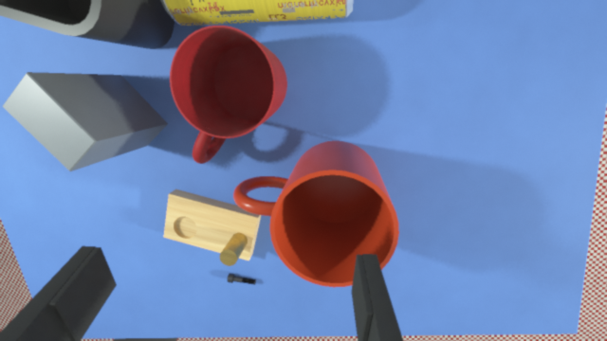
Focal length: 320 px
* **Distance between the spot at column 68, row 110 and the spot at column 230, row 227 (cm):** 16
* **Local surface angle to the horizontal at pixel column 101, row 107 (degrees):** 90
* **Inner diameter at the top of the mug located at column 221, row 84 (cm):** 7
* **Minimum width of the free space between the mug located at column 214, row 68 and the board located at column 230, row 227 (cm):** 5
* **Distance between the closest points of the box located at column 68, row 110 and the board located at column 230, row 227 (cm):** 5
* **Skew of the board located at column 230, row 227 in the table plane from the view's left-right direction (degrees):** 13
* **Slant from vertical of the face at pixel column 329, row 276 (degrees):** 0
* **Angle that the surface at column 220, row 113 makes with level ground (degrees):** 86
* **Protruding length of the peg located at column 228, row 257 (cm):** 3
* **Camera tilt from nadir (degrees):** 17
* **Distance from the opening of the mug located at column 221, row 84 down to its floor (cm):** 7
